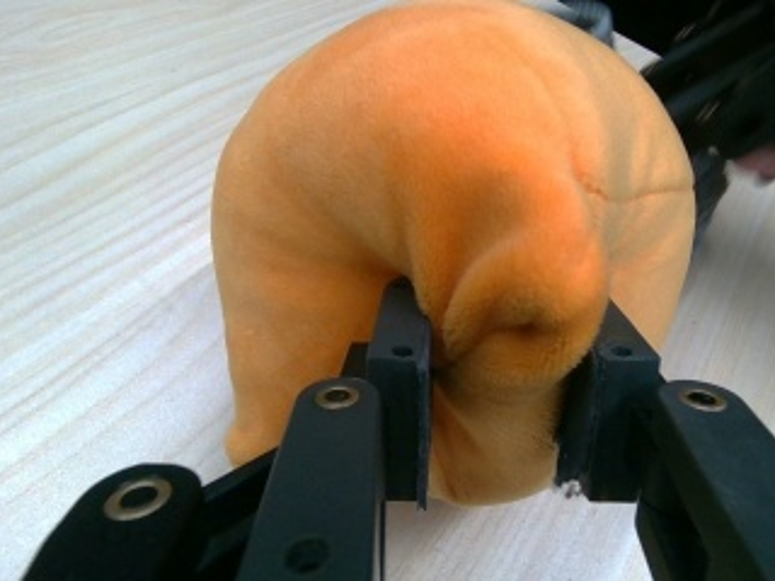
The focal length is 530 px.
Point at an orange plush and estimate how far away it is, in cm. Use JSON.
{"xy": [463, 228], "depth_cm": 7.9}
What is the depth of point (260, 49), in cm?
27.7
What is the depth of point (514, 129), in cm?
7.7
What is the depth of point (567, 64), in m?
0.10
